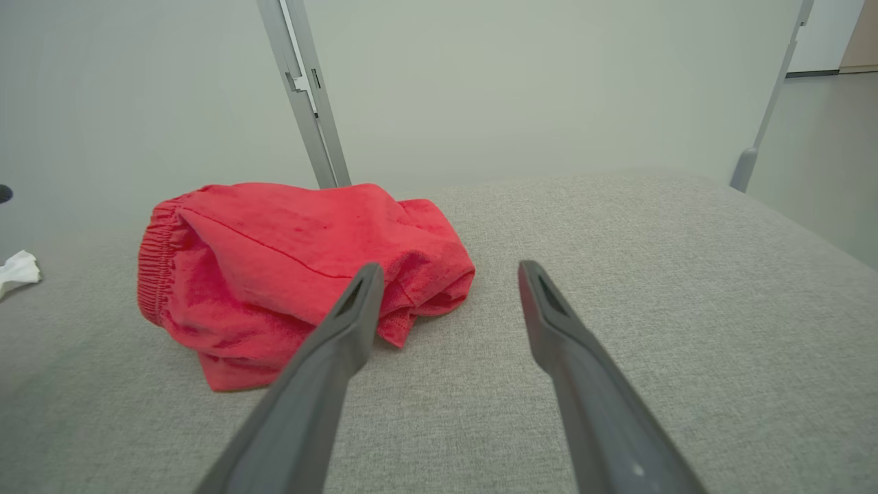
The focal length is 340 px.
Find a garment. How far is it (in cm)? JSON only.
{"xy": [287, 254], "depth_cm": 20.4}
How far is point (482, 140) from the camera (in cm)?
73.3
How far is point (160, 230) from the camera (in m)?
0.207
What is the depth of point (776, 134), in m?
0.898
